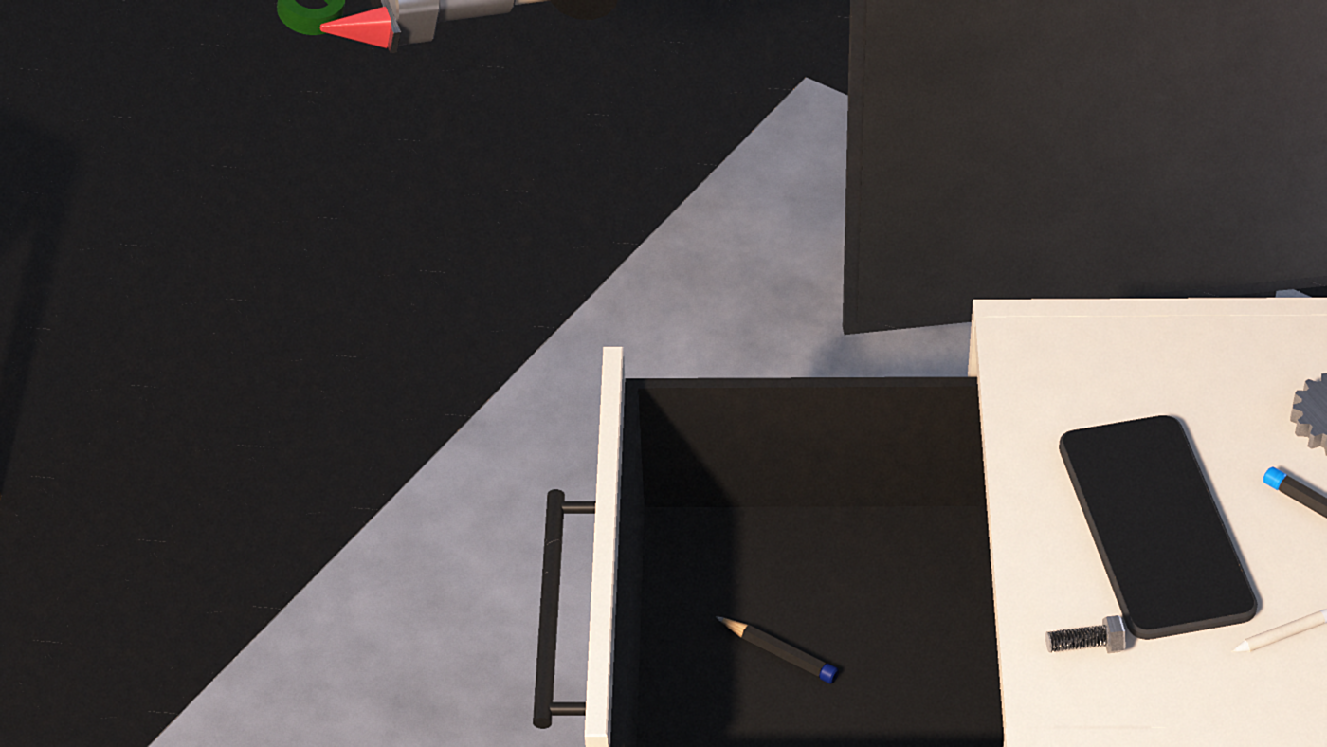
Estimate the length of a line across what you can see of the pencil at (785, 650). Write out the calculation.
Actual span ≈ 8.4 cm
Edges: (719, 616), (836, 677)
Apparent span = sqrt((836 - 719)^2 + (677 - 616)^2) = 132 px
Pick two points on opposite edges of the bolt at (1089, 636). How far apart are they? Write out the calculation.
Actual span ≈ 4.2 cm
Edges: (1045, 642), (1124, 632)
Apparent span = sqrt((1124 - 1045)^2 + (642 - 632)^2) = 80 px
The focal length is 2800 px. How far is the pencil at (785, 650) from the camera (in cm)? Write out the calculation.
Depth = focal length * actual span / apparent span = 2800 * 8.4 / 132 = 178.2 cm
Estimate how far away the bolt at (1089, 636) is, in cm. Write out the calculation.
Depth = focal length * actual span / apparent span = 2800 * 4.2 / 80 = 147.0 cm
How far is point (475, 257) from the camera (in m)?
3.076
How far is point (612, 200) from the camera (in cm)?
313.0
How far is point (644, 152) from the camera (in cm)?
318.2
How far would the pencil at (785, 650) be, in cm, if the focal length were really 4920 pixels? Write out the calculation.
Depth = focal length * actual span / apparent span = 4920 * 8.4 / 132 = 313.1 cm
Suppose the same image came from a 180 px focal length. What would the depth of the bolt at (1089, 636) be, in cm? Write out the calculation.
Depth = focal length * actual span / apparent span = 180 * 4.2 / 80 = 9.4 cm
